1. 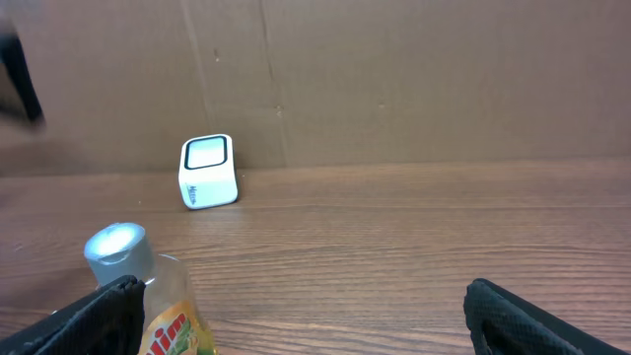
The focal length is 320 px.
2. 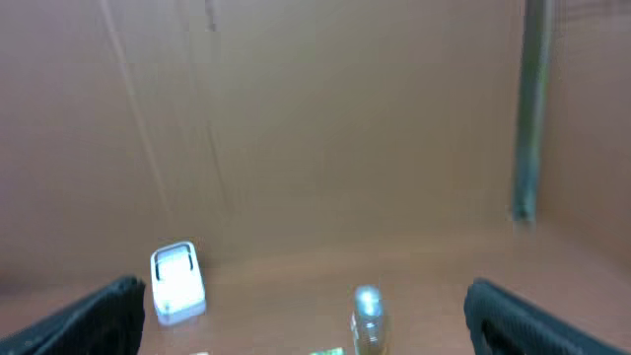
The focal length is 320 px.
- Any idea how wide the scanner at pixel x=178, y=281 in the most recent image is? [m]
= 0.096
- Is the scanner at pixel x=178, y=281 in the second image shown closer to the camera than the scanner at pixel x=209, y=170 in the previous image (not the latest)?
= Nope.
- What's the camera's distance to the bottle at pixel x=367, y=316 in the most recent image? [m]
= 0.351
